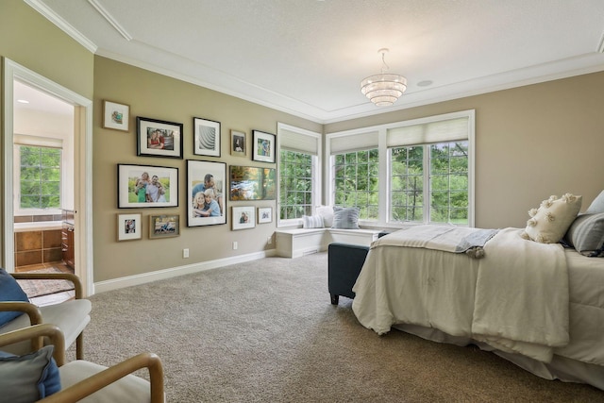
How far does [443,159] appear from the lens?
4.90 m

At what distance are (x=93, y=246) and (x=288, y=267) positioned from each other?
99.4 inches

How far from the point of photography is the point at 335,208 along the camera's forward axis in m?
6.04

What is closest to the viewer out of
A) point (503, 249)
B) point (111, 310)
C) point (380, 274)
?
point (503, 249)

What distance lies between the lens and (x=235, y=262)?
4676 millimetres

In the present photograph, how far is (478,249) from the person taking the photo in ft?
6.60

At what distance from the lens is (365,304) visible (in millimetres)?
2449

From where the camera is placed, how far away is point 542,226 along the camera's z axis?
2270 mm

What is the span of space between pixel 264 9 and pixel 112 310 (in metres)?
3.20

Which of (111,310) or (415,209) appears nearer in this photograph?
(111,310)

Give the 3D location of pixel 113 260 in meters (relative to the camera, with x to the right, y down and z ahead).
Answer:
(-2.25, 0.71, 3.42)

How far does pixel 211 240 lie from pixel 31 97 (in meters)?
3.71

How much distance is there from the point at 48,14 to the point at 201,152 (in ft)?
6.77

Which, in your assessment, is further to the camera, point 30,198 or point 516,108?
point 30,198

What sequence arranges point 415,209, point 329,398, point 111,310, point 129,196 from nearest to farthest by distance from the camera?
point 329,398 → point 111,310 → point 129,196 → point 415,209

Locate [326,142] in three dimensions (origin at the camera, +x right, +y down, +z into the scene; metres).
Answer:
(0.54, -1.31, 6.38)

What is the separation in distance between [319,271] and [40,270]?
14.2 feet

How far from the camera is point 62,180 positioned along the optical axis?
18.5 ft

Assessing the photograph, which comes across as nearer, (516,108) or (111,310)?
(111,310)

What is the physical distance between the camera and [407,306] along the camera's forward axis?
227cm

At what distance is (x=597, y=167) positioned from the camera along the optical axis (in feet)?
11.9

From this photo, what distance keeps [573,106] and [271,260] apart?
15.8 feet

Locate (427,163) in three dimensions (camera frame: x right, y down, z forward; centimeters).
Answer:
(221, -67, 505)
